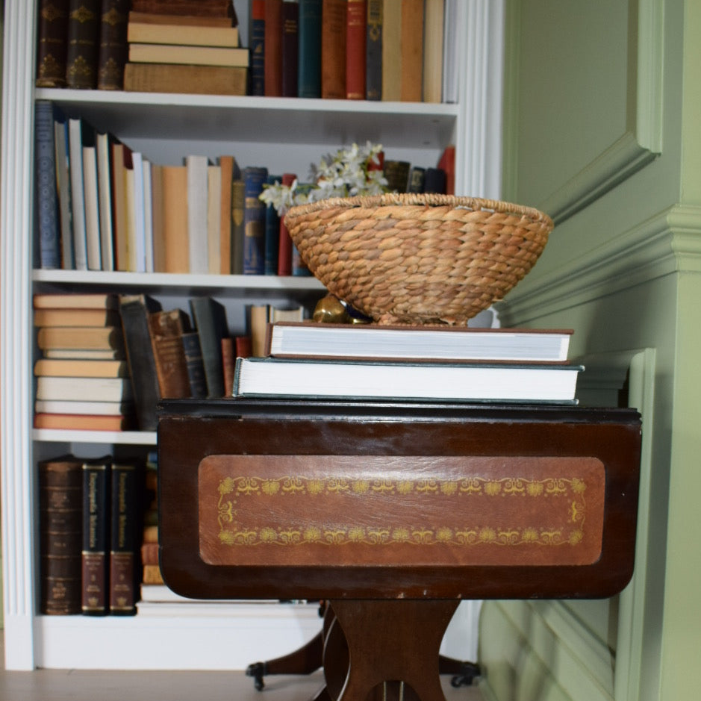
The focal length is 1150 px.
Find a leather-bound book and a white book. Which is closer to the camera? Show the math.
Leather-bound book: at (60, 536), depth ≈ 188.2 cm
White book: at (406, 380), depth ≈ 96.8 cm
Compare the depths: 96.8 < 188.2
Answer: white book
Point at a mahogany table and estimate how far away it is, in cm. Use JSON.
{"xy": [392, 617], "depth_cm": 103.5}
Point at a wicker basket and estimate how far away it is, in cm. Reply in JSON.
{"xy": [419, 253], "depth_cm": 101.2}
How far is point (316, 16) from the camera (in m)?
1.86
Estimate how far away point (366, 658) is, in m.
1.04
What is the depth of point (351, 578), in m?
0.97
